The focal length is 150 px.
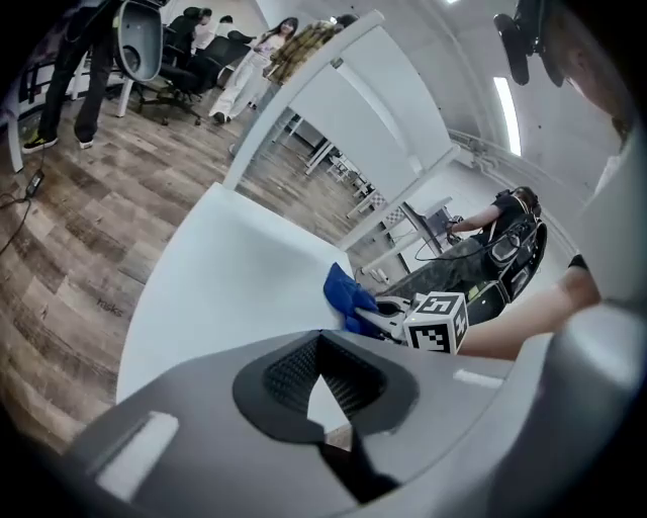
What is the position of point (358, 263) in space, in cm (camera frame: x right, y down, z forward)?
(43.0, 10.2, 162.4)

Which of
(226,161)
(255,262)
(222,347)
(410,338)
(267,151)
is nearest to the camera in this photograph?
(222,347)

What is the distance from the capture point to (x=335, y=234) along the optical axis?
1.63 meters

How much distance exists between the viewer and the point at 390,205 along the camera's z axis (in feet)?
1.17

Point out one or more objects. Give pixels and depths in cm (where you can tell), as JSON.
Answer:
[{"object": "seat", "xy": [208, 67]}, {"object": "cloth", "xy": [348, 294], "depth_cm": 28.8}]

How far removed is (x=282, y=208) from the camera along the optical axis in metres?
1.20

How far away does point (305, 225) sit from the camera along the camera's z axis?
1.31 meters

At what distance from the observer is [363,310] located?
0.28 metres

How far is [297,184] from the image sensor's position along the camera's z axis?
1724 mm

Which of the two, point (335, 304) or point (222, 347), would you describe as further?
point (335, 304)

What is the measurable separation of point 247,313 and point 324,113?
326mm

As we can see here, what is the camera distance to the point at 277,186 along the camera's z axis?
53.37 inches

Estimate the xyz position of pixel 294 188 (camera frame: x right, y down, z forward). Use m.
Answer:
(-0.266, -0.724, 1.594)

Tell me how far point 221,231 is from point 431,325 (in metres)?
0.32

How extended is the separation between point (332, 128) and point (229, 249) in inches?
10.29

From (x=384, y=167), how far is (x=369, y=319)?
30.7cm

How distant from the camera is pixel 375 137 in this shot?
237 mm
